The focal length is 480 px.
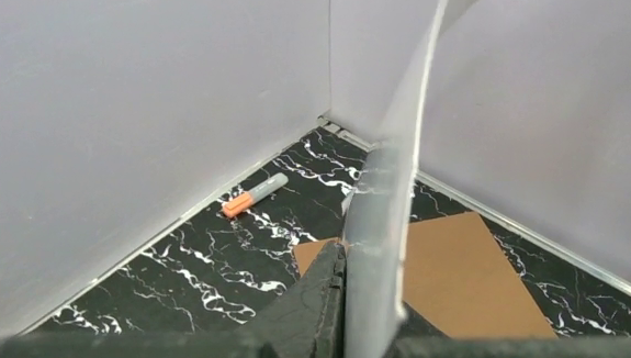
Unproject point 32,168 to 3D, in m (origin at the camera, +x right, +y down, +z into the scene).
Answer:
(-0.306, -0.011, 0.537)

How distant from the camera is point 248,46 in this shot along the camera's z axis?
71.0cm

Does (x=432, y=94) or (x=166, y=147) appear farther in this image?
(x=432, y=94)

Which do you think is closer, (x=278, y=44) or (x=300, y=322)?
(x=300, y=322)

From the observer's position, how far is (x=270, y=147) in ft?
2.768

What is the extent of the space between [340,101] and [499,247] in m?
0.402

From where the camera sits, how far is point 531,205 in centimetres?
73.7

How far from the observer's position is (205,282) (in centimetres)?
64.9

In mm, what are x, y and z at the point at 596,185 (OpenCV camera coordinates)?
(403, 8, 647)

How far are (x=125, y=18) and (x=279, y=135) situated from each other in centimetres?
35.6

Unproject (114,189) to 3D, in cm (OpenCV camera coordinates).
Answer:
(-25.7, 1.4, 63.1)

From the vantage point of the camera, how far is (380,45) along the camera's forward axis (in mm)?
783

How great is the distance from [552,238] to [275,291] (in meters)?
0.452

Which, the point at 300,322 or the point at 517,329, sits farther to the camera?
the point at 517,329

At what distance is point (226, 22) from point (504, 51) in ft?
1.255

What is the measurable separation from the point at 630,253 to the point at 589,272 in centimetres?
6.8

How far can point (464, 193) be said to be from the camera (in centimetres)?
81.4

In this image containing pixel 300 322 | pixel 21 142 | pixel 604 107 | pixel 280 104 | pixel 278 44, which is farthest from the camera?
pixel 280 104

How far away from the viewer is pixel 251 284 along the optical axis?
0.648 meters

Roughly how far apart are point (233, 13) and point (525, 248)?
0.548 m

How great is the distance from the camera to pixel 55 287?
24.43 inches

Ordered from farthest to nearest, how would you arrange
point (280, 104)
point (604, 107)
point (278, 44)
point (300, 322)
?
point (280, 104) > point (278, 44) > point (604, 107) > point (300, 322)

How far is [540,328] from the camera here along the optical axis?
0.602m
